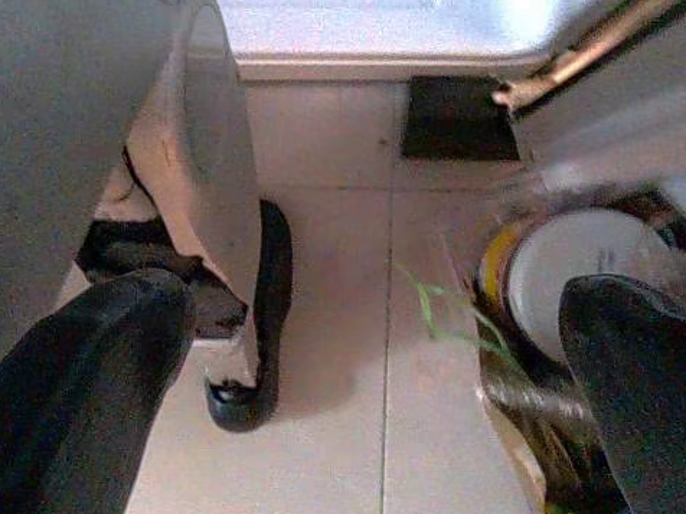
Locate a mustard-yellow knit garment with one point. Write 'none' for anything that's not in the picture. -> none
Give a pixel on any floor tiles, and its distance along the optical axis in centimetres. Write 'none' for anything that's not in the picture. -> 352,468, 55.4 cm
